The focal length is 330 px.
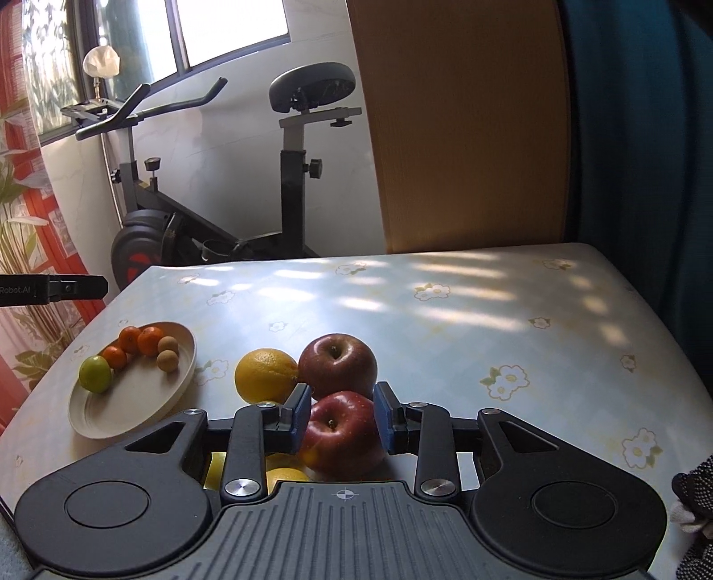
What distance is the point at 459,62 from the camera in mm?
348

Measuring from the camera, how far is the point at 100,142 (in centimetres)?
101.9

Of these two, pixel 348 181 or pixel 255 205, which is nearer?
pixel 348 181

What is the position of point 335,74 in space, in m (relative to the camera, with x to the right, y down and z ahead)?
(-0.022, -0.522, 0.592)

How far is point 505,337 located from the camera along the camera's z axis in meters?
0.32

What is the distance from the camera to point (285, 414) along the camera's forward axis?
103mm

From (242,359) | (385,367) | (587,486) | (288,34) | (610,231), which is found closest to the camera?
(587,486)

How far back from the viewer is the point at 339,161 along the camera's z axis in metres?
1.06

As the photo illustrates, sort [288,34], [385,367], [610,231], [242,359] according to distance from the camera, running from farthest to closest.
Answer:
[288,34] > [610,231] > [385,367] > [242,359]

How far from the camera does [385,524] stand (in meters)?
0.05

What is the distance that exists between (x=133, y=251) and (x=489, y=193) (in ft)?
3.77

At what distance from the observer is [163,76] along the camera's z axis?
1.00 m

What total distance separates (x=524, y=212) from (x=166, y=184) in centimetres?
132.3

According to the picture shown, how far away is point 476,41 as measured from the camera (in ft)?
1.06

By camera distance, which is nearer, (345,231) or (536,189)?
(536,189)

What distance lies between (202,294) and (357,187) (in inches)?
30.29

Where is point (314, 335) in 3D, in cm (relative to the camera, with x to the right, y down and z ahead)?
(-3.5, 2.7, 38.2)

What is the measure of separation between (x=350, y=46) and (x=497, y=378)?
1.05 meters

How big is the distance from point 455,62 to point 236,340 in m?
0.49

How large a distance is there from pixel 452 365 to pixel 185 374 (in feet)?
0.97

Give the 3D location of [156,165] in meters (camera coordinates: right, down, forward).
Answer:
(-0.596, -0.462, 0.848)

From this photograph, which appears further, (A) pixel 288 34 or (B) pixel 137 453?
(A) pixel 288 34

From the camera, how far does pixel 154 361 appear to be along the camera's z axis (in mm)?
379
